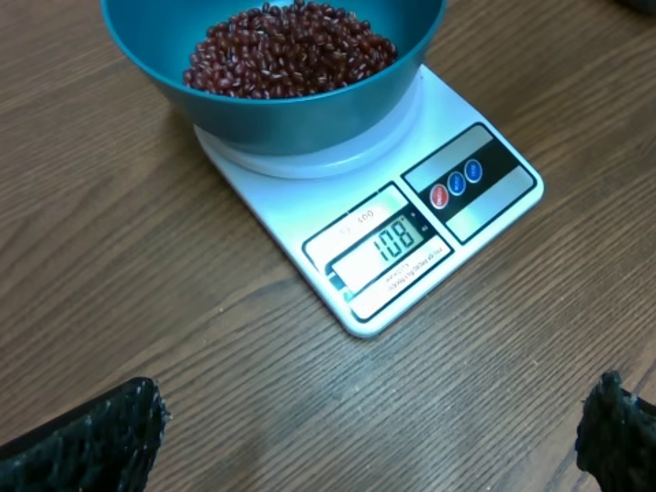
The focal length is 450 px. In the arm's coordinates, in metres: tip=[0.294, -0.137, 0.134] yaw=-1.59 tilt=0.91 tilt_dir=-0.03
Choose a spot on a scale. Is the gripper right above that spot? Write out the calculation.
Scale: pixel (380, 209)
Spot straight below the gripper: (370, 438)
Gap right in the image ≈ 0.003 m
Gap up in the image ≈ 0.120 m
Image right, in the arm's axes = (cos(yaw), sin(yaw)) = (cos(-1.59), sin(-1.59)) = (-0.019, -1.000)
Image up, in the arm's axes = (-sin(yaw), cos(yaw)) = (1.000, -0.019)
Move = gap right × image right + gap up × image up = 0.003 × (-0.019, -1.000) + 0.120 × (1.000, -0.019) = (0.120, -0.005) m
New position = tip + move = (0.294, -0.137) + (0.120, -0.005) = (0.414, -0.142) m
Length of the move = √(0.120² + (-0.005)²) = 0.120 m
Lined up (within 0.02 m)? 0.120 ≥ 0.02, so no
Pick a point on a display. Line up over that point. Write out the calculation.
Display: pixel (395, 238)
Spot straight below the gripper: (370, 438)
Gap right in the image ≈ 0.011 m
Gap up in the image ≈ 0.103 m
Image right, in the arm's axes = (cos(yaw), sin(yaw)) = (cos(-1.59), sin(-1.59)) = (-0.019, -1.000)
Image up, in the arm's axes = (-sin(yaw), cos(yaw)) = (1.000, -0.019)
Move = gap right × image right + gap up × image up = 0.011 × (-0.019, -1.000) + 0.103 × (1.000, -0.019) = (0.103, -0.013) m
New position = tip + move = (0.294, -0.137) + (0.103, -0.013) = (0.397, -0.150) m
Length of the move = √(0.103² + (-0.013)²) = 0.104 m
Already lined up (within 0.02 m)? 0.104 ≥ 0.02, so no
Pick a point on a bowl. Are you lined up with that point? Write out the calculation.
Bowl: pixel (276, 127)
Spot straight below the gripper: (370, 438)
Gap right in the image ≈ -0.045 m
Gap up in the image ≈ 0.124 m
Image right, in the arm's axes = (cos(yaw), sin(yaw)) = (cos(-1.59), sin(-1.59)) = (-0.019, -1.000)
Image up, in the arm's axes = (-sin(yaw), cos(yaw)) = (1.000, -0.019)
Move = gap right × image right + gap up × image up = -0.045 × (-0.019, -1.000) + 0.124 × (1.000, -0.019) = (0.125, 0.043) m
New position = tip + move = (0.294, -0.137) + (0.125, 0.043) = (0.419, -0.094) m
Length of the move = √(0.125² + 0.043²) = 0.132 m
Lined up (within 0.02 m)? 0.132 ≥ 0.02, so no
